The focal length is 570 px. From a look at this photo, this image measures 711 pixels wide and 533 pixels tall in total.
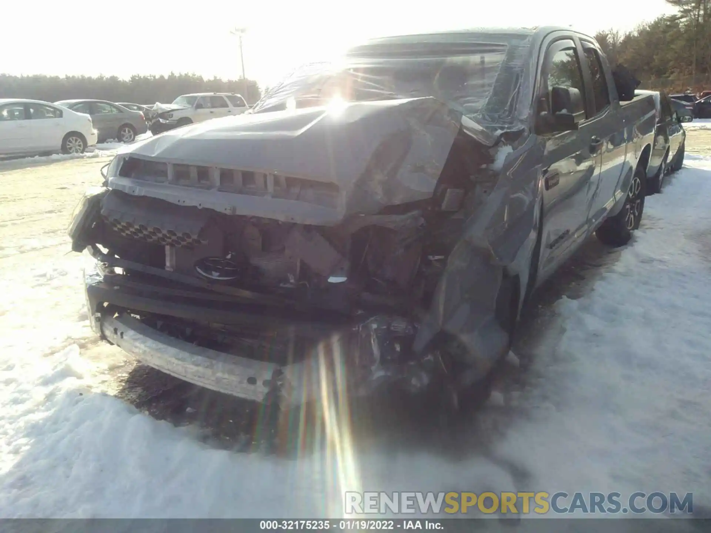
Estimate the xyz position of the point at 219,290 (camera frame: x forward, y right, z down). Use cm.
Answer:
(258, -61, 11)

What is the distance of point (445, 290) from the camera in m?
2.33

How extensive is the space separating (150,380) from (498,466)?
2.00 meters

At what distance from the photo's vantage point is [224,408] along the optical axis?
3027mm

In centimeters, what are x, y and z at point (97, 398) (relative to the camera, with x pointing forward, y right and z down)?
(302, -136, 70)

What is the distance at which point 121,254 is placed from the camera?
10.1 ft

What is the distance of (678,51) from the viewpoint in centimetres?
3725

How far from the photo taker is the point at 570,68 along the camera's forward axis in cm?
398

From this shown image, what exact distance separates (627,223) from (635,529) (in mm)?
4049

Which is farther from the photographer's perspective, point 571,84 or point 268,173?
point 571,84

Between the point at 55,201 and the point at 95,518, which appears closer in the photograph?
the point at 95,518

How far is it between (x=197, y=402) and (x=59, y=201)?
6701 mm

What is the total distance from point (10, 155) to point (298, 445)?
1486 cm

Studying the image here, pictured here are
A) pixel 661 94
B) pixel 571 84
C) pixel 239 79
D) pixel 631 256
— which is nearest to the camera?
pixel 571 84

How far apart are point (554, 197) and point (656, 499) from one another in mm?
1597

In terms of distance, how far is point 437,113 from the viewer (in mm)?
2623

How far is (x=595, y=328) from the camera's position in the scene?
3701 mm

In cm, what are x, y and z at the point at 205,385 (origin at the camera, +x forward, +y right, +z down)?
(249, -65, 52)

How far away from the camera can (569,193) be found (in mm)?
3465

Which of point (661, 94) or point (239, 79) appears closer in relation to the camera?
point (661, 94)

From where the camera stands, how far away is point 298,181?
240 centimetres

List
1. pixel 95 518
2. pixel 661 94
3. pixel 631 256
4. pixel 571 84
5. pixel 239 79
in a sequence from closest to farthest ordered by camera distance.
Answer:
pixel 95 518
pixel 571 84
pixel 631 256
pixel 661 94
pixel 239 79

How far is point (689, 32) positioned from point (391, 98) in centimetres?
4161
